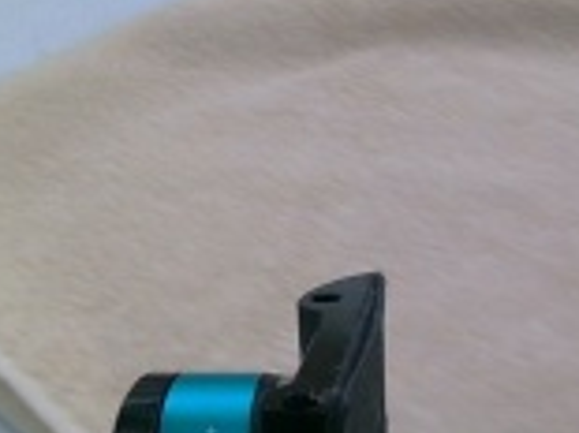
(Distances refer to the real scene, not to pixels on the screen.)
Quick check: how far is point 524,274 from point 431,248? Tell me briefly. Roughly 29 mm.
Quick check: how far is point 405,397 from point 431,195? Tell me briefly. Roughly 76 mm.
Quick check: how far is point 84,285 from point 5,330? Tell me briefly. Roughly 23 mm.
What distance is point 84,285 from the camera at? Tell me briefly. It's about 239 mm away.
